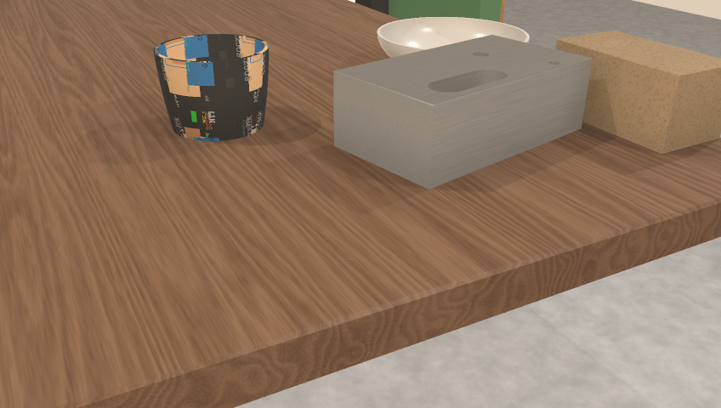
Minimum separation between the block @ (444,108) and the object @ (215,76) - 5.7 centimetres
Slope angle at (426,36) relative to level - 47 degrees
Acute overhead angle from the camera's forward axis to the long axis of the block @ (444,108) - 49 degrees
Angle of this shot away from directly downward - 63 degrees
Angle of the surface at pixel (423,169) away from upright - 0 degrees
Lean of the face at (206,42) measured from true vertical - 2 degrees
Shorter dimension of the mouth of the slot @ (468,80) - 2.4 centimetres
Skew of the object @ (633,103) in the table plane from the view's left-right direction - 60 degrees
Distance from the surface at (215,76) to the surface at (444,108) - 16.1 centimetres
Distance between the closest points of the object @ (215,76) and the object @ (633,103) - 22.2 centimetres
